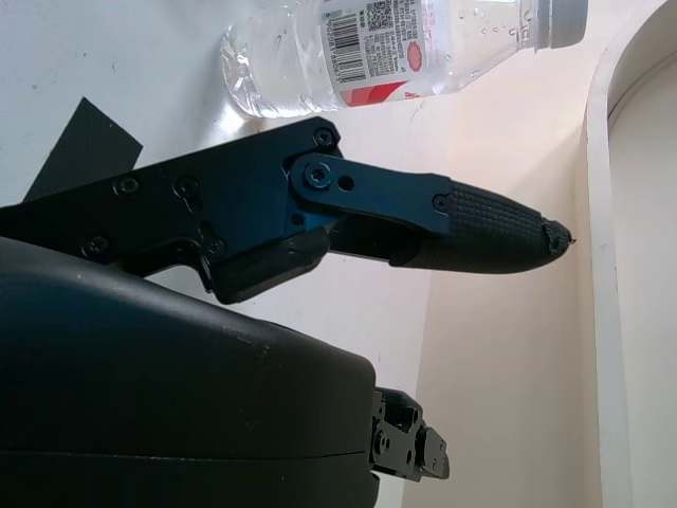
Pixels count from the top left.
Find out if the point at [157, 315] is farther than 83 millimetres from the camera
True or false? False.
